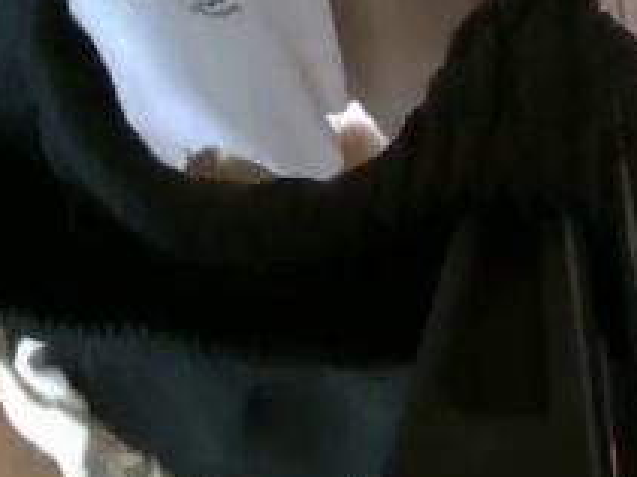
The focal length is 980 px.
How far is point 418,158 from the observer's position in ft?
0.374

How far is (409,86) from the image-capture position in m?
1.197

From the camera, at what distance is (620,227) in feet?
0.316

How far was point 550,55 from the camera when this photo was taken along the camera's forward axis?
10.9 cm

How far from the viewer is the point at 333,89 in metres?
1.000

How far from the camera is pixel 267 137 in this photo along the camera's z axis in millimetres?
959

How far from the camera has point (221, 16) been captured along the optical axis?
0.780 meters

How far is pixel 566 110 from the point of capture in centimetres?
10.3

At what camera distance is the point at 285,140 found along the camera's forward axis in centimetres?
95.5

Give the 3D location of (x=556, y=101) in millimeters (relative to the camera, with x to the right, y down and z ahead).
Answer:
(26, -15, 104)
